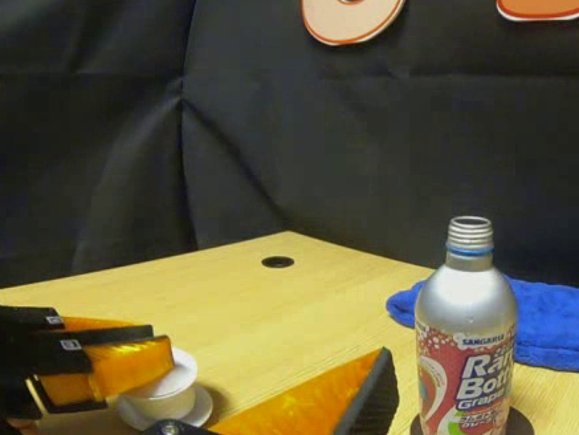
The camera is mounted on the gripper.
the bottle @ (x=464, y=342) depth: 203 millimeters
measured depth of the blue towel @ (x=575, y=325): 332 millimeters
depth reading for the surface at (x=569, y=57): 395 millimeters
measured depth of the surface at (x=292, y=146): 819 millimeters
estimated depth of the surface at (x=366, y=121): 663 millimeters
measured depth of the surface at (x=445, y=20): 512 millimeters
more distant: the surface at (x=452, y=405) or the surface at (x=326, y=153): The surface at (x=326, y=153)
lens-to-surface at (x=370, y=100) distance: 646 millimeters
